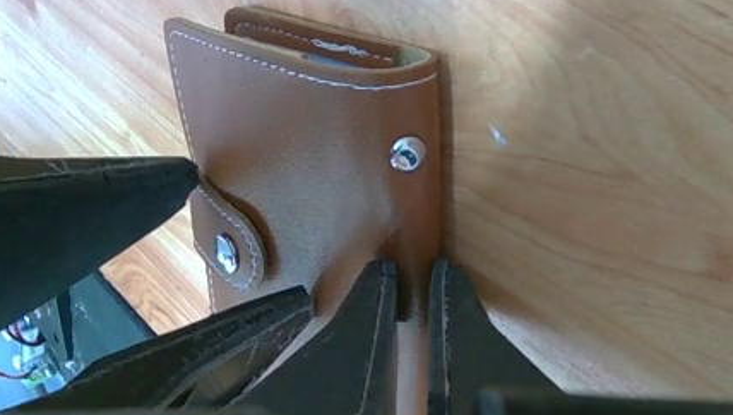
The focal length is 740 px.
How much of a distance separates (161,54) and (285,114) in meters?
0.088

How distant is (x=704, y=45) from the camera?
3.78 inches

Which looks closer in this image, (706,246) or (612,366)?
(706,246)

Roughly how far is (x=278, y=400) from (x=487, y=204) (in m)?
0.068

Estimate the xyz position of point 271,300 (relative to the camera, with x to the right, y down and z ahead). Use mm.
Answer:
(-20, 19, 156)

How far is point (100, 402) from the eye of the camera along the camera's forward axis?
11.6cm

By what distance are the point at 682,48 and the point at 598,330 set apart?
0.169 feet

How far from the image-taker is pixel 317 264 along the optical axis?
0.531 ft

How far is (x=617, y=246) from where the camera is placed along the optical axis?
11.8 centimetres

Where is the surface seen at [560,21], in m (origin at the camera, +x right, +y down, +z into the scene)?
(0.030, -0.029, 0.112)

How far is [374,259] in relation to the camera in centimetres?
14.1

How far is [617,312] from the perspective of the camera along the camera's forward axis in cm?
12.2

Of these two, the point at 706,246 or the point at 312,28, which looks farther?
the point at 312,28

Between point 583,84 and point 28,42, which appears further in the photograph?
point 28,42

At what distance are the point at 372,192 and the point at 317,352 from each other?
4.9cm

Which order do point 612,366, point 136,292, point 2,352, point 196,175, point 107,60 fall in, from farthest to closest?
1. point 2,352
2. point 136,292
3. point 107,60
4. point 196,175
5. point 612,366

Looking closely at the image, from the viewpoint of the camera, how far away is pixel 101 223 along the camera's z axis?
163mm

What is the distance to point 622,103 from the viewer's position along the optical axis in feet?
0.355

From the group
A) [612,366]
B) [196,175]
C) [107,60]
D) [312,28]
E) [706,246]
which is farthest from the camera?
[107,60]

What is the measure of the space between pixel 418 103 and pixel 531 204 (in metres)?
0.027

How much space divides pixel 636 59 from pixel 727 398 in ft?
0.178

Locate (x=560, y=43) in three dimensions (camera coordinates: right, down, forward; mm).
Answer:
(31, -26, 113)

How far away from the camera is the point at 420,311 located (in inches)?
4.47
